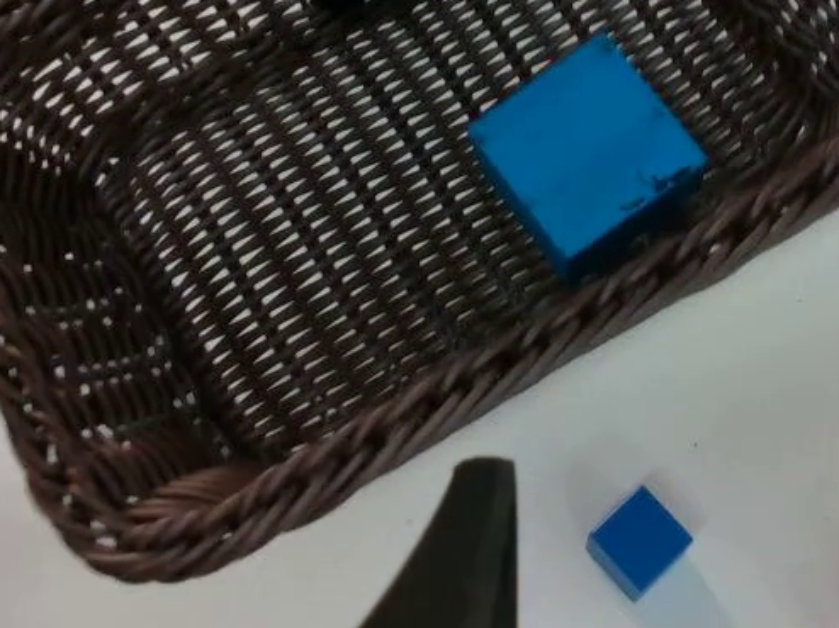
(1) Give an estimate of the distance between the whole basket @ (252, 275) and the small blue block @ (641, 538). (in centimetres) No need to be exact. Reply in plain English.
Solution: Straight-line distance, the whole basket @ (252, 275) to the small blue block @ (641, 538): 20 centimetres.
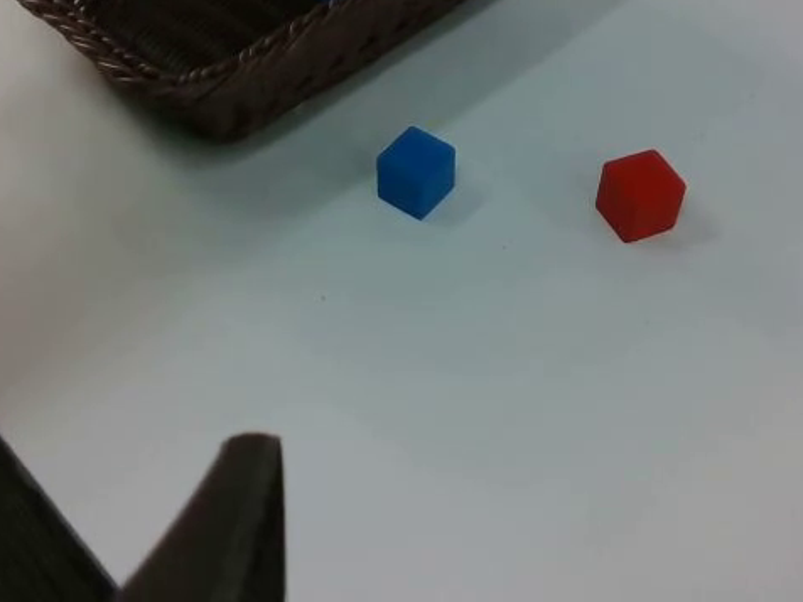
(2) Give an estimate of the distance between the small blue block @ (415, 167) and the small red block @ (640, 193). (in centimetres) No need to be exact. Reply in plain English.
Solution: Straight-line distance, the small blue block @ (415, 167) to the small red block @ (640, 193): 11 centimetres.
